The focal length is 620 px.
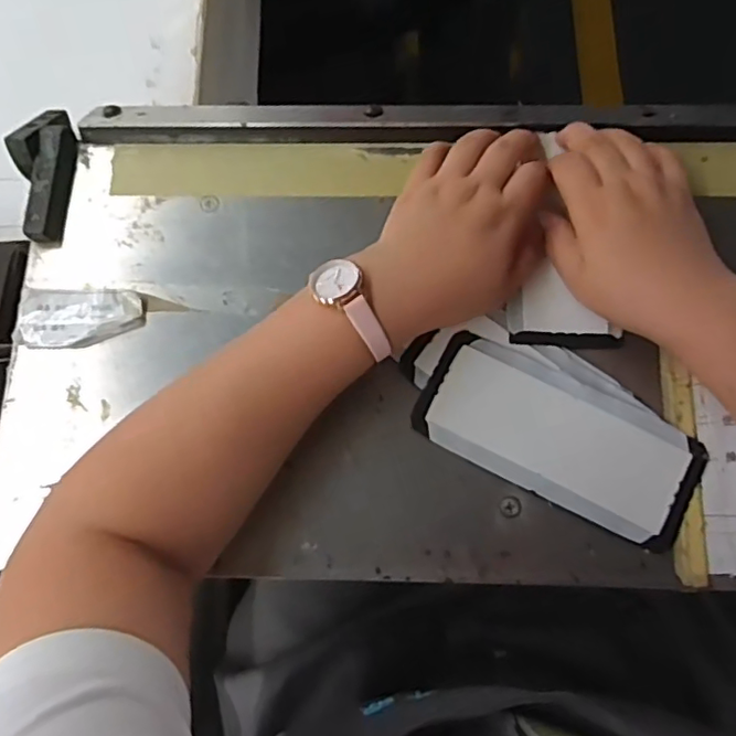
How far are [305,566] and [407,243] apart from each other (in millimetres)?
194

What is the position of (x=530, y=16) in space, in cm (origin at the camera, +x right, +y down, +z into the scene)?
(27.2, -58.9, 105.0)

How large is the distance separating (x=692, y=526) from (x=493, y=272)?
185 mm

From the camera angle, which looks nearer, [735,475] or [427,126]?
[735,475]

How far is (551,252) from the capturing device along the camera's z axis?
0.381m

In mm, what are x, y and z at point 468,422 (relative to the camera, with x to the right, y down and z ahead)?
(60, 32, 368)

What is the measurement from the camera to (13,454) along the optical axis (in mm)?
388

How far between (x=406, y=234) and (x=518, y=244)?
0.229 feet

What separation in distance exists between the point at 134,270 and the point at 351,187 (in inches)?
6.04

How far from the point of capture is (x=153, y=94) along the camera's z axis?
59.0 centimetres

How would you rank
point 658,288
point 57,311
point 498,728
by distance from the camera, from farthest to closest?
point 57,311, point 658,288, point 498,728

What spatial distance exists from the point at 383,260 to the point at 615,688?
365 millimetres

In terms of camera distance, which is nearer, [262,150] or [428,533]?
[428,533]

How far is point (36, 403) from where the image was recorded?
395 millimetres

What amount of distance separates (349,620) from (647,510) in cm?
24.0

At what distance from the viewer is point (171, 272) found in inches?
16.33

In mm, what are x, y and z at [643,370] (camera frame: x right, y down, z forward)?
(168, 1, 373)

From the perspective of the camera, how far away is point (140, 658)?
26.0 cm

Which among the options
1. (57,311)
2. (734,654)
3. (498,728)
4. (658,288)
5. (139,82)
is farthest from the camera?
(139,82)

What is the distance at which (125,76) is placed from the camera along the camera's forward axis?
609 millimetres

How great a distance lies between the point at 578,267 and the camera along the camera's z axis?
14.17 inches

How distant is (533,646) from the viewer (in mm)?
480

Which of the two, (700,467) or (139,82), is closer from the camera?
(700,467)
